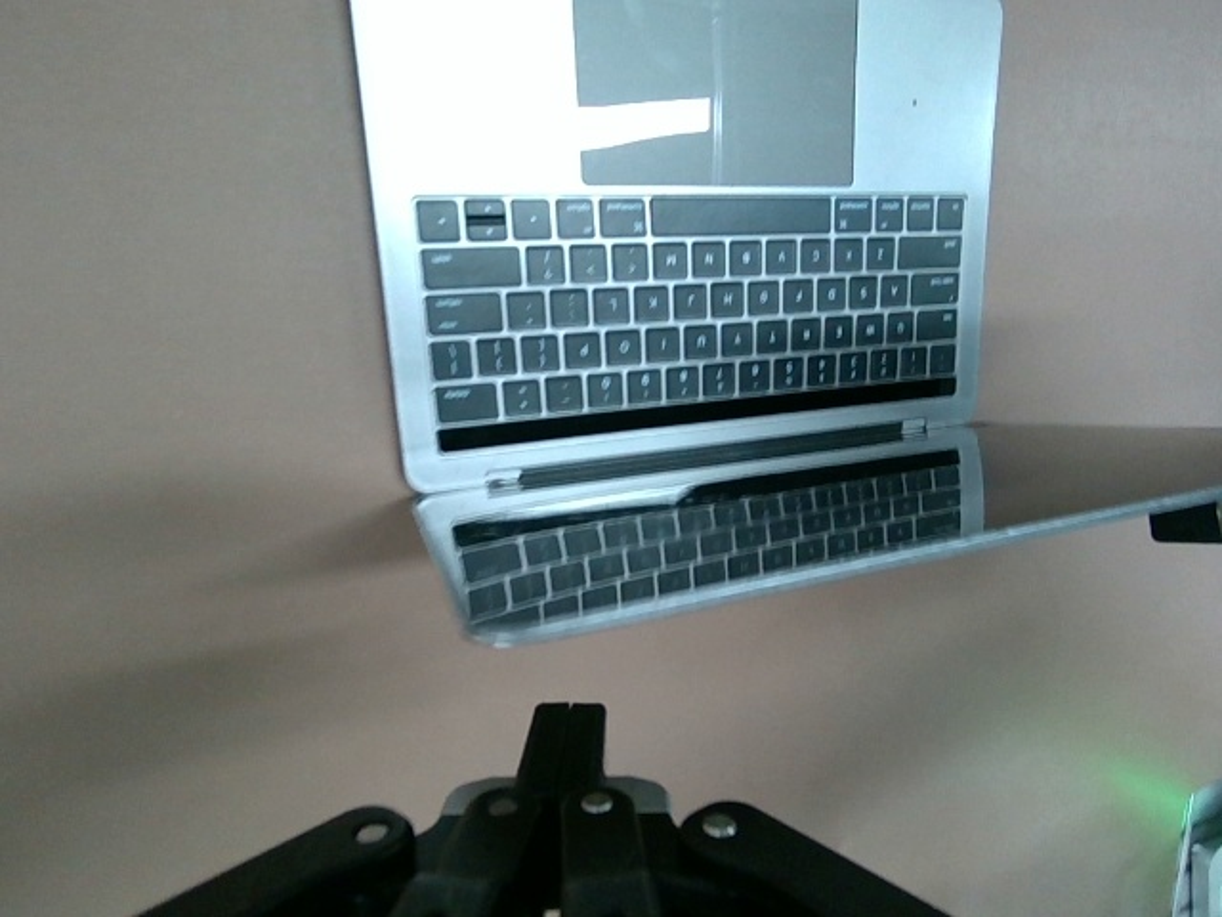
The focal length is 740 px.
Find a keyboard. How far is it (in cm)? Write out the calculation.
Position in the image: (608, 314)
Edge pixels: (691, 197), (693, 420)
Apparent span = sqrt((693 - 691)**2 + (420 - 197)**2) = 223 px
Actual span ~ 10.2 cm
Distance from the camera = focal length * actual span / apparent span = 740 * 10.2 / 223 = 33.8 cm
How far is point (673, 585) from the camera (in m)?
0.199
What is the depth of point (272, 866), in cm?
10.2
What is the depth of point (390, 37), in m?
0.279
